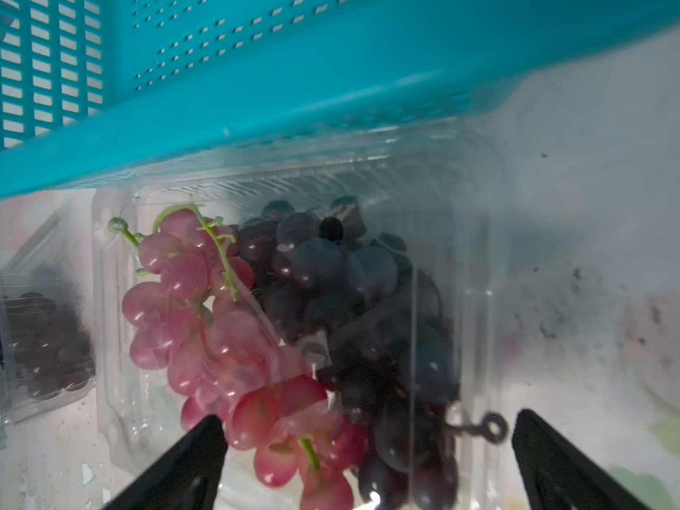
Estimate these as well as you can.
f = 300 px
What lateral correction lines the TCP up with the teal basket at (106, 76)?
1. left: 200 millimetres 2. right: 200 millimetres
1
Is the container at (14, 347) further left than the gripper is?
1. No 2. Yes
2
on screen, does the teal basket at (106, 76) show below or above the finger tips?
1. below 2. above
2
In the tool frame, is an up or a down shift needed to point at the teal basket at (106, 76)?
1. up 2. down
1
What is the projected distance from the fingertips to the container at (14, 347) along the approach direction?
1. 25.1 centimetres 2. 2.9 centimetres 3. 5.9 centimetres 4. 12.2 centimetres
4
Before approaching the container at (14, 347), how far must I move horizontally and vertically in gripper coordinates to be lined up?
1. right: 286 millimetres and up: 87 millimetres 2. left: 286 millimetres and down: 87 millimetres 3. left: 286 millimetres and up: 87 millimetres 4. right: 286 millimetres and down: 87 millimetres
2
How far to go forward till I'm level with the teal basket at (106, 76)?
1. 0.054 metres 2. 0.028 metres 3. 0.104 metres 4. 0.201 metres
4
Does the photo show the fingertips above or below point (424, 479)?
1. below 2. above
2
